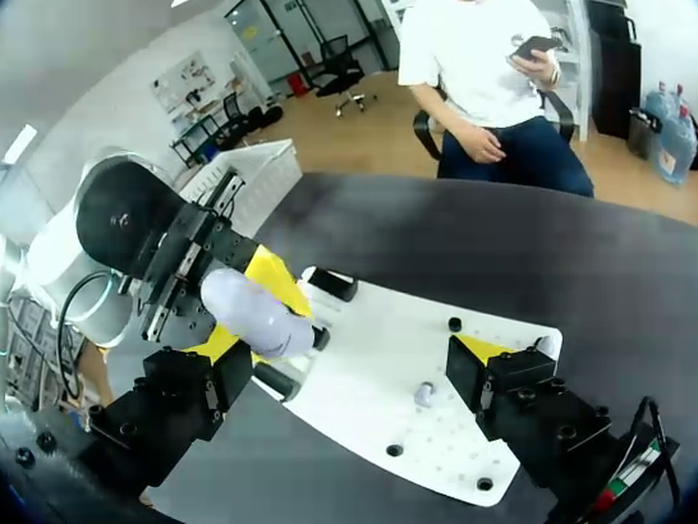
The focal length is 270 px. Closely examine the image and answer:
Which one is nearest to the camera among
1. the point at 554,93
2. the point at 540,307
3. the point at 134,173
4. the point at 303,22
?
the point at 134,173

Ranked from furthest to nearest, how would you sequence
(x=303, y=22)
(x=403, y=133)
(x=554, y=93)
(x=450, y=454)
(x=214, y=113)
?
(x=214, y=113) → (x=303, y=22) → (x=403, y=133) → (x=554, y=93) → (x=450, y=454)

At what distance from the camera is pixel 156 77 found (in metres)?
2.552

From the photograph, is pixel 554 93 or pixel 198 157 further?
pixel 198 157

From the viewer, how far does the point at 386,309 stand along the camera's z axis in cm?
26.5

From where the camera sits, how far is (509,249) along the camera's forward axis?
24.8 cm

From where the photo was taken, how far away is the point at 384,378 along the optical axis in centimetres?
22.4

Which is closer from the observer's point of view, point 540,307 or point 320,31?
point 540,307

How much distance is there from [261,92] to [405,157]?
3.748 m

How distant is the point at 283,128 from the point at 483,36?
3.325m

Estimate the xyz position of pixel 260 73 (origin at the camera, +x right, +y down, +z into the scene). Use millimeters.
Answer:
(-1628, -3318, 3775)

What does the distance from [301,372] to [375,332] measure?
0.088m

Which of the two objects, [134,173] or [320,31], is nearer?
[134,173]

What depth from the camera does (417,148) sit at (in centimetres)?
174.2

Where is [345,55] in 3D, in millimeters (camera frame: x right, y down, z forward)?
(-52, -2076, 2154)

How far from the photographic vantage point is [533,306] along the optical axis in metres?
0.204

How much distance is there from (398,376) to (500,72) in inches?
28.38

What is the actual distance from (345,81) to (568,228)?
2736 millimetres

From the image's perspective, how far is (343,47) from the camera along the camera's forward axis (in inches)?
83.37

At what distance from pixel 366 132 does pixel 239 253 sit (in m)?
2.345

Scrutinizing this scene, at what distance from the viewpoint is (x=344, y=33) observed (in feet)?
9.196

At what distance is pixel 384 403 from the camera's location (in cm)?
21.1

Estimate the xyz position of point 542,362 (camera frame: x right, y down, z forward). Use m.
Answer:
(0.060, 0.033, 0.064)
